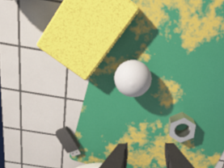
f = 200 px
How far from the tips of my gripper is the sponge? 0.142 metres
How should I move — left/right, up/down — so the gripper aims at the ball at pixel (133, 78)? 0.014 metres left; 0.020 metres up
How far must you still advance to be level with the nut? 0.114 metres
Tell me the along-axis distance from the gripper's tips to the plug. 0.113 metres
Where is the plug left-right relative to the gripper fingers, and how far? 0.106 metres left
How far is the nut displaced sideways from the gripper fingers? 0.052 metres right
